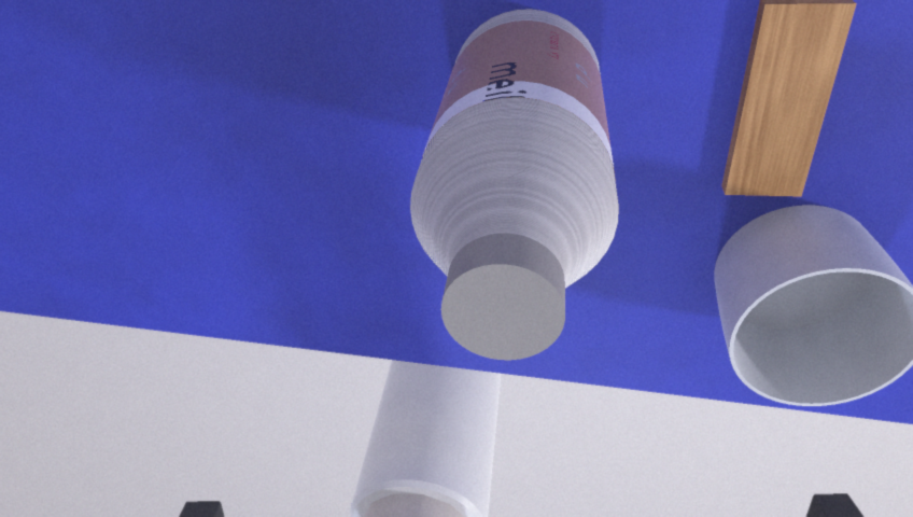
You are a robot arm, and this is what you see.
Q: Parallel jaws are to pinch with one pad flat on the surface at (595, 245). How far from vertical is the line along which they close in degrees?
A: 60
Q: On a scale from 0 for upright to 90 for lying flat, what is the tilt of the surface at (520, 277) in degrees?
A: 90
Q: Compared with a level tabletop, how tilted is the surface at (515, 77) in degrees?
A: 90
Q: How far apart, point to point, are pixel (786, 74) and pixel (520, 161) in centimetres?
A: 15
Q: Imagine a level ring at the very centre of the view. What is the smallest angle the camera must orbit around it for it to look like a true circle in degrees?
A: 36
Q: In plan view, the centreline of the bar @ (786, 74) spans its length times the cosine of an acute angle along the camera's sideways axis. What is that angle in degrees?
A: 88
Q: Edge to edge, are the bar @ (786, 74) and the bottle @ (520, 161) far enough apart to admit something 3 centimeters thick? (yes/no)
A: Yes.
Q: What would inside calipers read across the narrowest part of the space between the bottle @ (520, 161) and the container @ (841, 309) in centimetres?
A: 9
